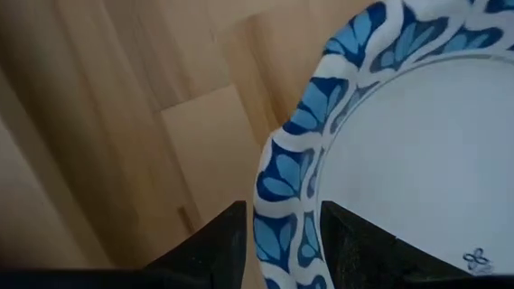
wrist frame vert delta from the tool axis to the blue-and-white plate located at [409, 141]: 1.9 cm up
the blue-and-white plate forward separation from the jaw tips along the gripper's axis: 3.7 cm
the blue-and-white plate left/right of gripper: right
